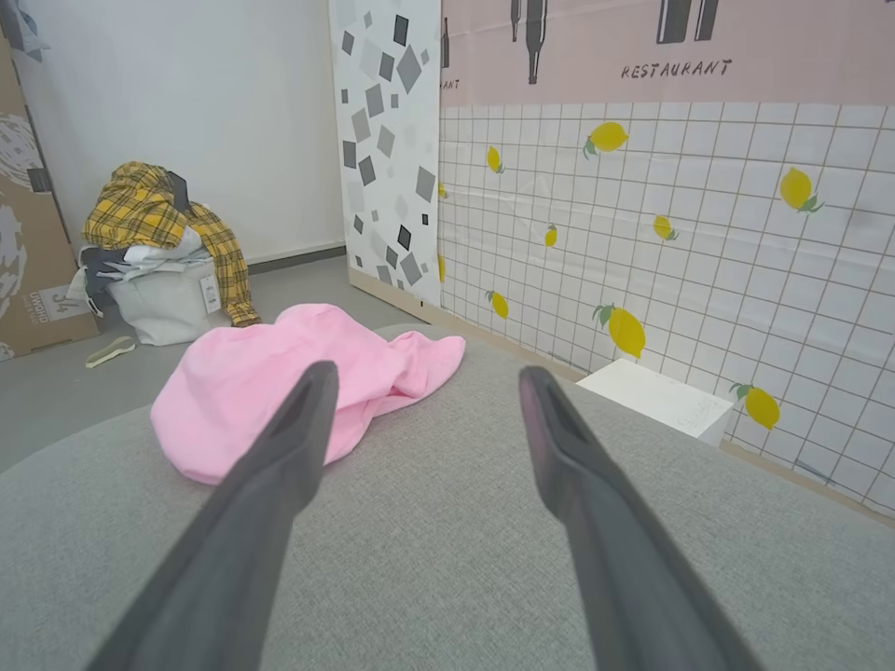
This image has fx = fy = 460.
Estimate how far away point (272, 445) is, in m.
0.08
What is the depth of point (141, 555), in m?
0.29
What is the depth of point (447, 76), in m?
1.09
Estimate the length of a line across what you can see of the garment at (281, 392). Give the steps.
Physical size ≈ 30.4 cm
Endpoints: (155, 430), (463, 340)
Apparent size = √((463 − 155)² + (430 − 340)²) = 321 px
